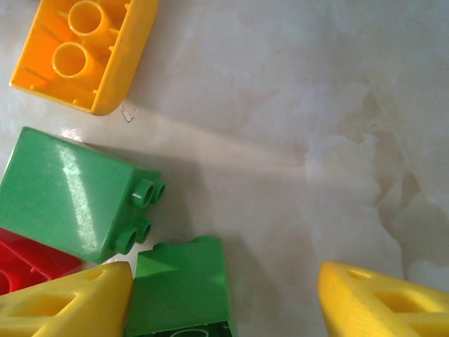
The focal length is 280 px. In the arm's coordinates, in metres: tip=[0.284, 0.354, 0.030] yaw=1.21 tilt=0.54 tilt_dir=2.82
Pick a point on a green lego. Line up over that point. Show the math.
Green lego: at (72, 198)
Going straight down, the gripper lands at: (226, 275)
Gap right in the picture ≈ -0.046 m
Gap up in the picture ≈ 0.025 m
Picture right, in the arm's axes = (cos(yaw), sin(yaw)) = (cos(1.21), sin(1.21)) = (0.353, 0.936)
Picture up, in the arm's axes = (-sin(yaw), cos(yaw)) = (-0.936, 0.353)
Move = gap right × picture right + gap up × picture up = -0.046 × (0.353, 0.936) + 0.025 × (-0.936, 0.353) = (-0.040, -0.034) m
Target = tip + move = (0.284, 0.354) + (-0.040, -0.034) = (0.244, 0.320) m
Distance to move = √((-0.040)² + (-0.034)²) = 0.052 m
Already lined up (within 0.02 m)? 0.052 ≥ 0.02, so no
